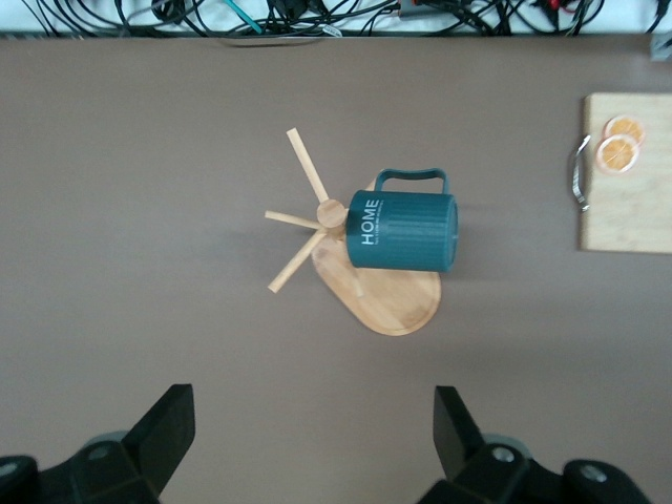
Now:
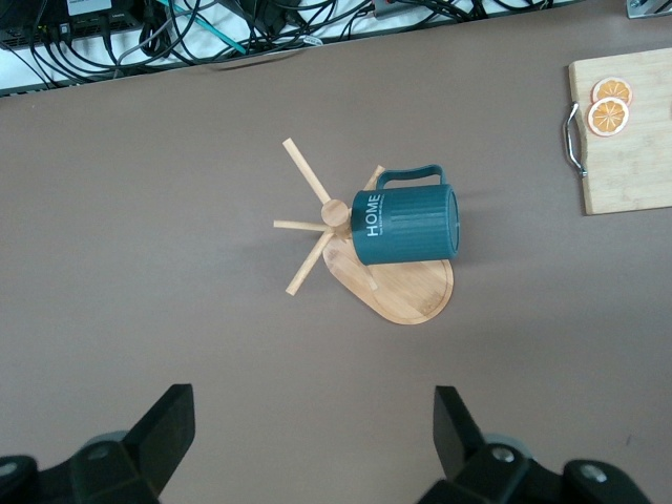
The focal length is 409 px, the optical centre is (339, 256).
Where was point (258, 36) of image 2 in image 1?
[277, 17]
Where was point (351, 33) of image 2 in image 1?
[372, 29]
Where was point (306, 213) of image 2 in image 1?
[300, 208]
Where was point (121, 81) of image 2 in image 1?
[126, 41]
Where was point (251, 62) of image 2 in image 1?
[265, 43]
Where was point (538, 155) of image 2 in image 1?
[542, 182]
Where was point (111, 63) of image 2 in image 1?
[119, 21]
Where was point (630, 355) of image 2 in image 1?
[604, 395]
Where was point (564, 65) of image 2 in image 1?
[581, 96]
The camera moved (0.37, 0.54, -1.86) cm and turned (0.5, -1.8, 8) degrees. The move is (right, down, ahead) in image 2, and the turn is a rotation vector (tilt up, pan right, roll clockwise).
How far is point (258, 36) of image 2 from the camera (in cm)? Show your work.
Match in image 1: (277, 17)
Lens distortion: small
Without the rotation = (277, 17) rotated by (-0.5, 1.8, -8) degrees = (258, 33)
Parallax in y = 33 - 36 = -3 px, too small to triangulate
Depth ≈ 66.3 cm
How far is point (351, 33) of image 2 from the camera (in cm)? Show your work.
Match in image 1: (372, 29)
Lens distortion: small
Without the rotation = (372, 29) rotated by (-0.5, 1.8, -8) degrees = (353, 30)
Parallax in y = 30 - 33 = -3 px, too small to triangulate
Depth ≈ 66.2 cm
